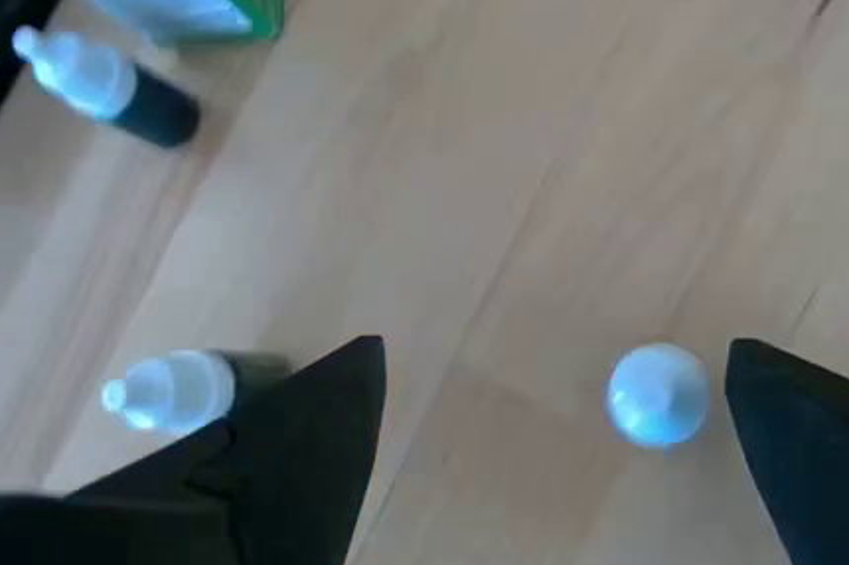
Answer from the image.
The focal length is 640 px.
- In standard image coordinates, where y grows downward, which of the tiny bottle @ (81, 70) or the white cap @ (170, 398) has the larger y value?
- the white cap
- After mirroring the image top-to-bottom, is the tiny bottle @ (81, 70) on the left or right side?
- left
